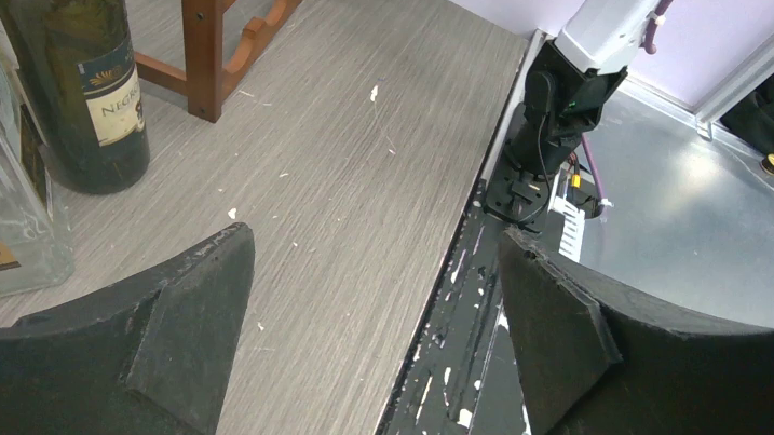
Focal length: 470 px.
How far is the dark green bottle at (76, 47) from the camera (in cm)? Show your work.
Physical size: about 6.9 cm
Edges: (21, 72), (127, 24)
Size in the image = sqrt((127 - 21)^2 + (72 - 24)^2) = 116 px
Depth = focal length * physical size / size in the image = 470 * 6.9 / 116 = 28.0 cm
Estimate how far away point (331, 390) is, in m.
0.354
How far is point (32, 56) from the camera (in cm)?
27.7
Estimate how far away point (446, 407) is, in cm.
36.8
